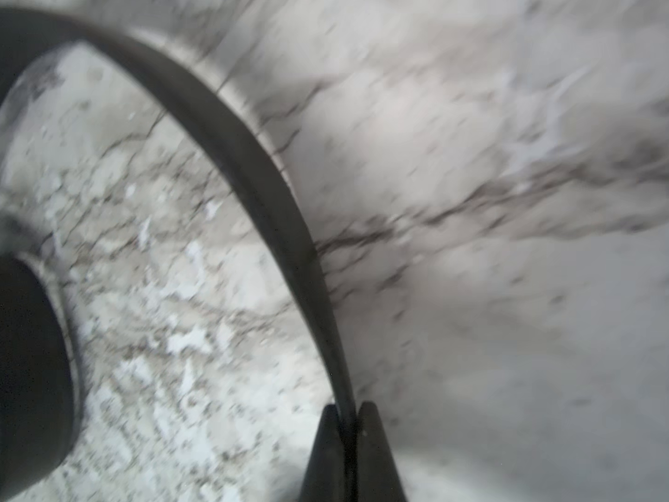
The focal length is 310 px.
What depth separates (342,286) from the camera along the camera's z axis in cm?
10.7

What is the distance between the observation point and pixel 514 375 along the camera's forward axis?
3.47 inches

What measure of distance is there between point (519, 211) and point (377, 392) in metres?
0.069

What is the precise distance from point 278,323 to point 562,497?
9.9 centimetres

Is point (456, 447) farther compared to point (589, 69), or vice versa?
point (456, 447)

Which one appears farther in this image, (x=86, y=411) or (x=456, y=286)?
(x=86, y=411)

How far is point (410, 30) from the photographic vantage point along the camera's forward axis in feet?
0.296

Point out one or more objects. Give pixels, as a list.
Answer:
- belt (240,137)

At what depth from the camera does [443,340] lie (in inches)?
3.75

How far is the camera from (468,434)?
95 mm

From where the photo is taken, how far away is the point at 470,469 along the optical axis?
9.6 cm

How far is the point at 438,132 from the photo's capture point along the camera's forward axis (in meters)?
0.090

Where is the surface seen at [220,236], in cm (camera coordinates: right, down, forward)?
(-4.6, -0.6, 12.8)

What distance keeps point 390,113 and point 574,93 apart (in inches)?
1.84

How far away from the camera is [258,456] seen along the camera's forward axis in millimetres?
131

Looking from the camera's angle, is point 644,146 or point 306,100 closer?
point 644,146

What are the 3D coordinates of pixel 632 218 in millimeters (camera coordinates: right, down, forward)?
(72, -7, 74)
